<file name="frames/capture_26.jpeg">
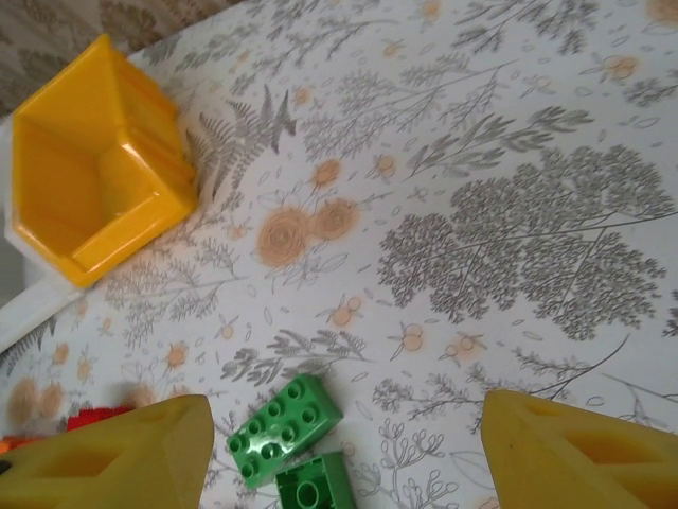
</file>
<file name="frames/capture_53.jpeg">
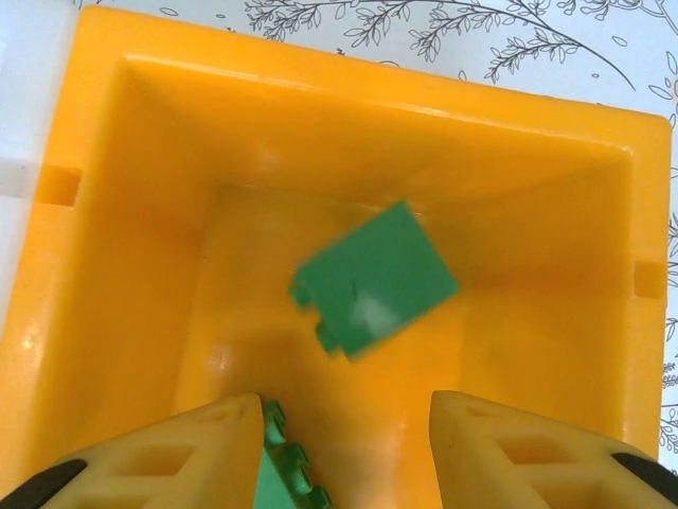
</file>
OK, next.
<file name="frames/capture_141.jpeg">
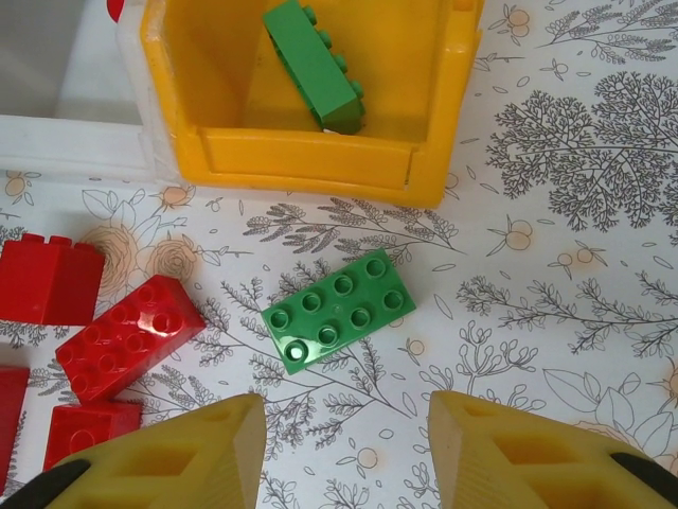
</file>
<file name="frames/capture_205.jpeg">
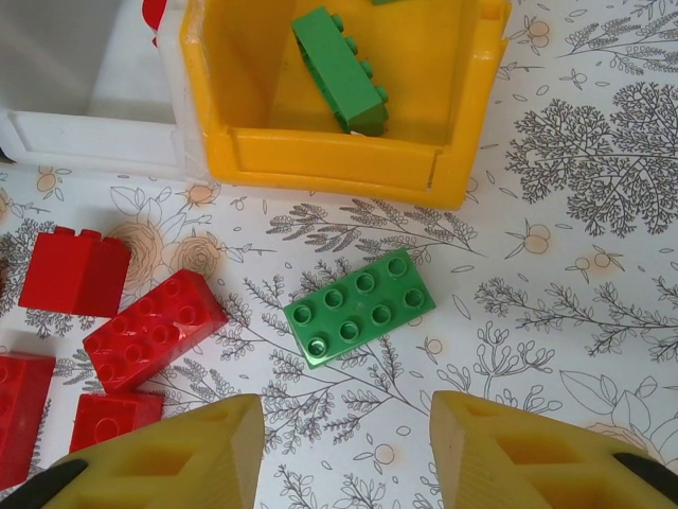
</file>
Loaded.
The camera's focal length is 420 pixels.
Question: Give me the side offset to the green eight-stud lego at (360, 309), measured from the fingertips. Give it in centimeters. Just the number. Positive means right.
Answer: 0.8

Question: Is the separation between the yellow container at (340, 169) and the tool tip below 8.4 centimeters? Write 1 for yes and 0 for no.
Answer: 0

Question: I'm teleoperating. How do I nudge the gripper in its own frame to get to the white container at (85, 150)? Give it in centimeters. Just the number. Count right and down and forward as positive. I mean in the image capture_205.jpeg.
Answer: -13.1, -3.2, 14.2

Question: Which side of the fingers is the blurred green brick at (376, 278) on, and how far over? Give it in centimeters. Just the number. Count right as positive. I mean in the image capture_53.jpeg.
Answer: 0.8

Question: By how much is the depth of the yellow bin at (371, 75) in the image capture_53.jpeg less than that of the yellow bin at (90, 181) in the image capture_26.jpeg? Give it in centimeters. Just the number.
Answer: 32.1

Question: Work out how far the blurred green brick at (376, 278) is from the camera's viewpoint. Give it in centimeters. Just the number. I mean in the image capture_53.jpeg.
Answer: 10.9

